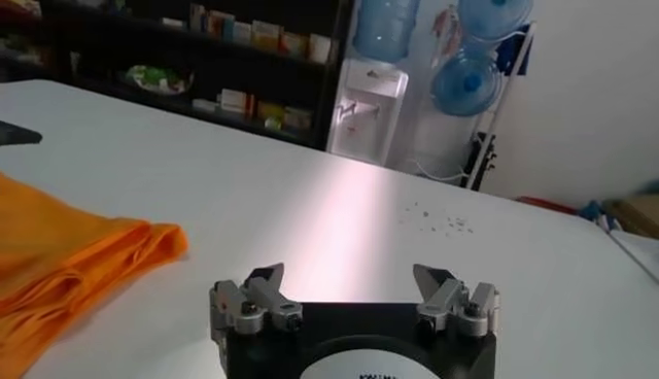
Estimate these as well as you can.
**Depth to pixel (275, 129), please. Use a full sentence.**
The picture puts pixel (275, 129) at a depth of 5.8 feet.

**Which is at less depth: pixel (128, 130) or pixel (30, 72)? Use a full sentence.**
Of pixel (128, 130) and pixel (30, 72), the one in front from the camera's view is pixel (128, 130).

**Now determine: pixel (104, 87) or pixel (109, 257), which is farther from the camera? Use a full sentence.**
Given pixel (104, 87) and pixel (109, 257), the farther one from the lens is pixel (104, 87).

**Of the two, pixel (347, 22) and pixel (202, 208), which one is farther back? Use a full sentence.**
Seen from the camera, of pixel (347, 22) and pixel (202, 208) the further one is pixel (347, 22).

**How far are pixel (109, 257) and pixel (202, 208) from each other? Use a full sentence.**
Between pixel (109, 257) and pixel (202, 208), the distance is 0.5 feet.

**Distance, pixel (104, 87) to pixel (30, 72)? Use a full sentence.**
distance from pixel (104, 87) to pixel (30, 72) is roughly 2.1 feet

